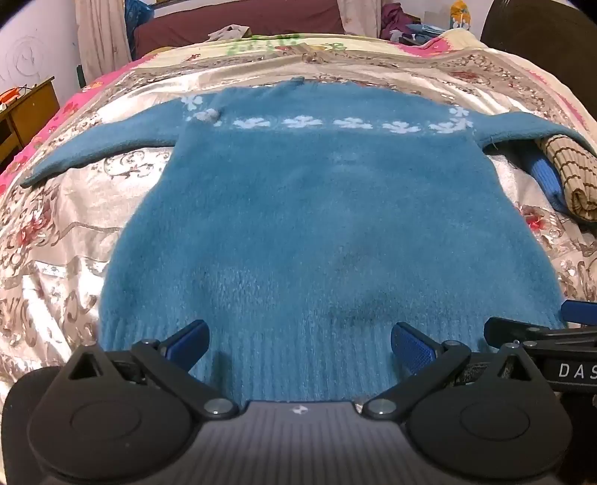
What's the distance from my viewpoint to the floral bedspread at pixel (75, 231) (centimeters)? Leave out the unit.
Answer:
21.5
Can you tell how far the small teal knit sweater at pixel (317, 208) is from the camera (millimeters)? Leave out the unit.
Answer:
238
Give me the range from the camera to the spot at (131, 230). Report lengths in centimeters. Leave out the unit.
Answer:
20.8
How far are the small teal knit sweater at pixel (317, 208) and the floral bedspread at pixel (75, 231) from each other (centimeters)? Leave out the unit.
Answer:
24.7
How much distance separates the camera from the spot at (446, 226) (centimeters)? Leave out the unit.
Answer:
23.1
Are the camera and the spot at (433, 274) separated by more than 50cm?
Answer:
no
